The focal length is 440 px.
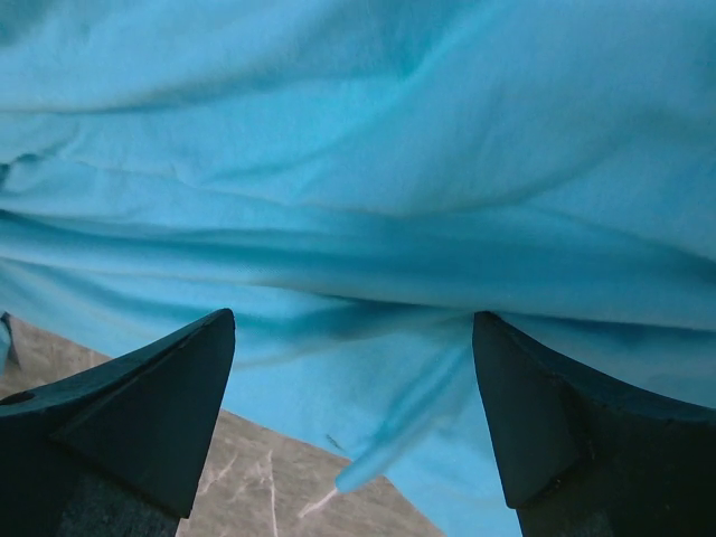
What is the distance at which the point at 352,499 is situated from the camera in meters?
0.221

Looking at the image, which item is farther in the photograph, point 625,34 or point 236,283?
point 236,283

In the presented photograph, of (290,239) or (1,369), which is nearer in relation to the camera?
(290,239)

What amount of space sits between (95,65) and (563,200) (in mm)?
150

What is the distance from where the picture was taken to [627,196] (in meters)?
0.120

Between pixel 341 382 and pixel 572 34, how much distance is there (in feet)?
0.485

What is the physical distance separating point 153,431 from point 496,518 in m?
0.160

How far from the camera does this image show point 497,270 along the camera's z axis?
0.463ft

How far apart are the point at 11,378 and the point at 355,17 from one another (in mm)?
334

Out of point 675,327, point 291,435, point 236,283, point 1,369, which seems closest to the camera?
point 675,327

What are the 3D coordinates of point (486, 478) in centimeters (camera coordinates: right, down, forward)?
(5.0, 8.9, 18.3)

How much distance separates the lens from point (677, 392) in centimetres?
13.5

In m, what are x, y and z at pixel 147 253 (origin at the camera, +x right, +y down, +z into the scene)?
(-0.095, -0.006, 0.189)

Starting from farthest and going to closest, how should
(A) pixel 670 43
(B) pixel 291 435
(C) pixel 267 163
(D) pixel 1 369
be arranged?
1. (D) pixel 1 369
2. (B) pixel 291 435
3. (C) pixel 267 163
4. (A) pixel 670 43

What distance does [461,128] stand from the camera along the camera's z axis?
112 mm

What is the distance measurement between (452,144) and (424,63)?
25mm

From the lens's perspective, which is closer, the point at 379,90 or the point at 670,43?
the point at 670,43

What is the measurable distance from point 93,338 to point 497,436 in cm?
22.3

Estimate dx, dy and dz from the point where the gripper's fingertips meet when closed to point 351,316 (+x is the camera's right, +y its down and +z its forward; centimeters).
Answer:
(-0.1, 0.1, 2.1)

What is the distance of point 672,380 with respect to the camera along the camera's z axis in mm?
134

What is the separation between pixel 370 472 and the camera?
0.198 meters

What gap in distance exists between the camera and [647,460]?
0.055 metres

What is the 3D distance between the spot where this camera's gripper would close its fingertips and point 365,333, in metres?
0.025

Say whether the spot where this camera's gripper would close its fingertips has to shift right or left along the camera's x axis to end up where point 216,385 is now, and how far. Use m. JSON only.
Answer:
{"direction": "left", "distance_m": 0.040}

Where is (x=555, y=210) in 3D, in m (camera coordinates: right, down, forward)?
(0.055, -0.016, 0.127)

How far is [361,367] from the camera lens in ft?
0.595

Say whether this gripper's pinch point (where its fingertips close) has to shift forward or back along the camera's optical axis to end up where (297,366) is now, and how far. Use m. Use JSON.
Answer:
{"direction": "forward", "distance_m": 0.045}
